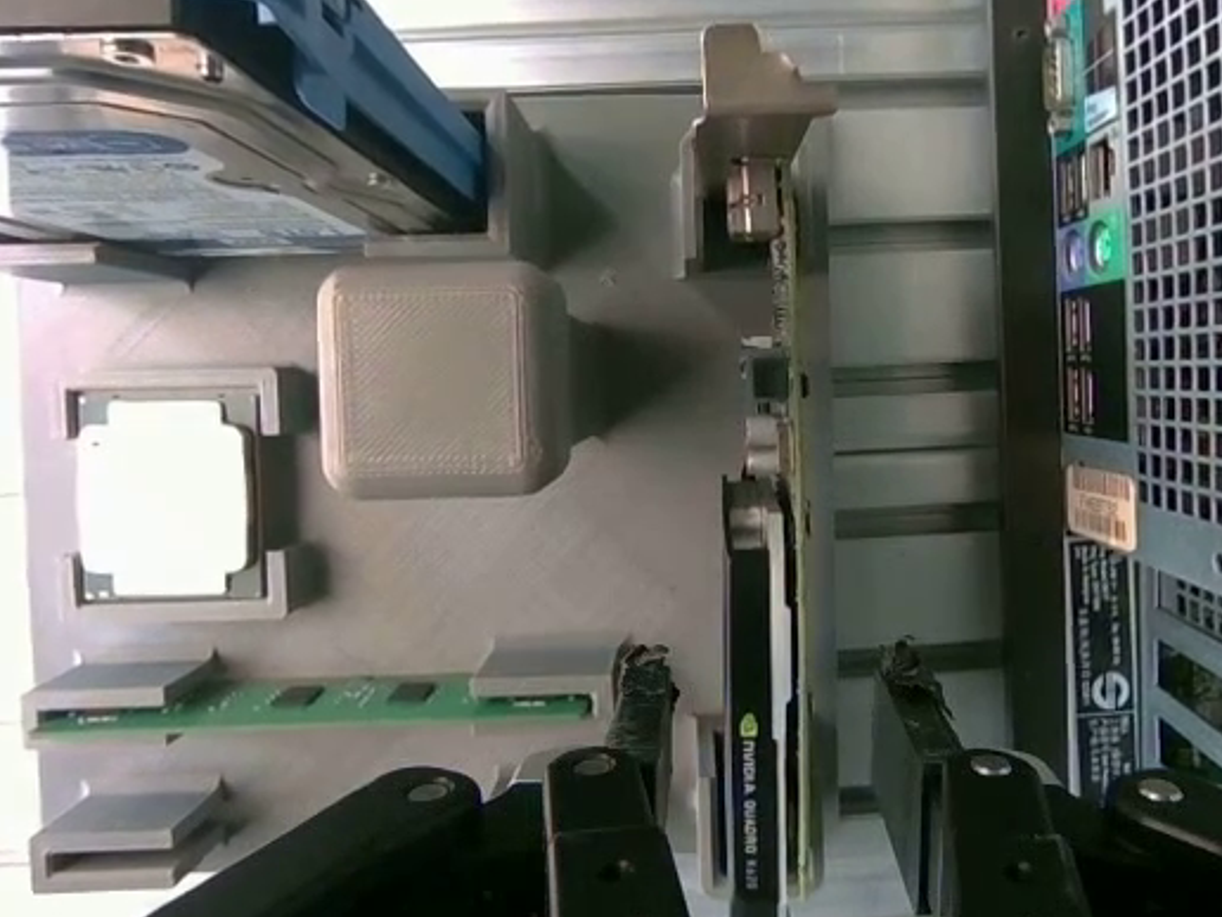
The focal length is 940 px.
What depth would a depth sensor at the camera report for the grey parts holder at (441, 351), in mm?
113
What's the actual width across the grey parts holder at (441, 351), in mm?
30
